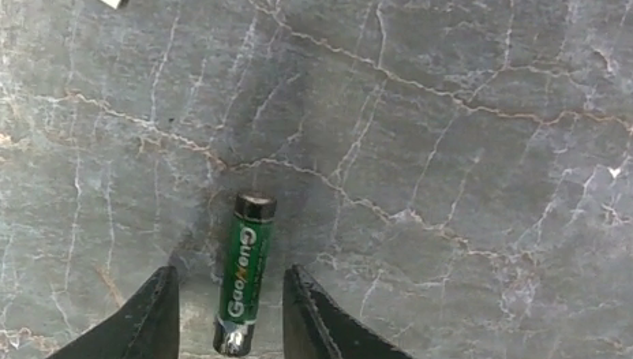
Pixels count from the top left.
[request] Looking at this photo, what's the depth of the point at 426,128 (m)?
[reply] 0.149 metres
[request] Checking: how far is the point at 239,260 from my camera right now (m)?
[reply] 0.144 metres
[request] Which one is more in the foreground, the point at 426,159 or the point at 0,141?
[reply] the point at 0,141
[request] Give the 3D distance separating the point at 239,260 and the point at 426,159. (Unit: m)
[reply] 0.053 metres
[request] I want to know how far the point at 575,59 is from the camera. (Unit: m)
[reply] 0.151 metres
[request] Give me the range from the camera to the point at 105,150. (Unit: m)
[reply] 0.136 metres
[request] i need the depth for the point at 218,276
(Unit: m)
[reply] 0.151 metres
